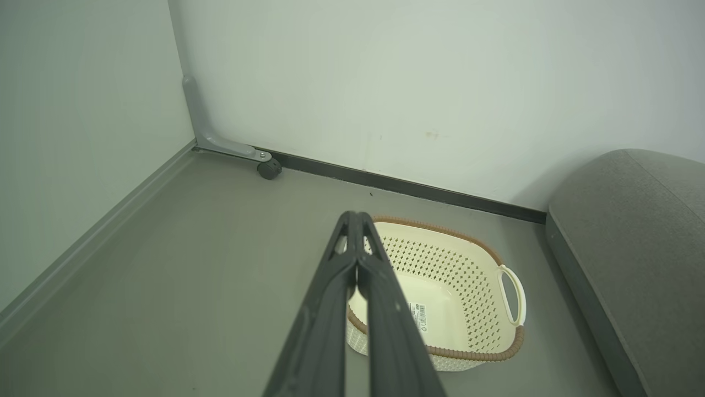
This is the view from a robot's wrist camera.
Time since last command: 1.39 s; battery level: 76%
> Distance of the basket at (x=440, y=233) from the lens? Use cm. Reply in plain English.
The camera is separated from the basket at (x=440, y=233) by 53.7 centimeters.
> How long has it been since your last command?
1.39 s
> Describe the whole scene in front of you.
A cream basket with a brown rim sits on a grey floor, partly hidden behind your dark gripper. There is a pale wall behind it, with a grey metal leg and a dark caster wheel at the left. A grey padded piece of furniture stands on the right.
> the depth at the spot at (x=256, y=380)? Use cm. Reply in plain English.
The distance from the camera to the spot at (x=256, y=380) is 42.8 centimeters.
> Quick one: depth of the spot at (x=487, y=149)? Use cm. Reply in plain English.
Relative to the camera, the spot at (x=487, y=149) sits at a depth of 68.8 centimeters.
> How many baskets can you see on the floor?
One basket
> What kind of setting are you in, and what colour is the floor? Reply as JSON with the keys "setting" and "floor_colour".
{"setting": "indoors", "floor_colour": "grey"}
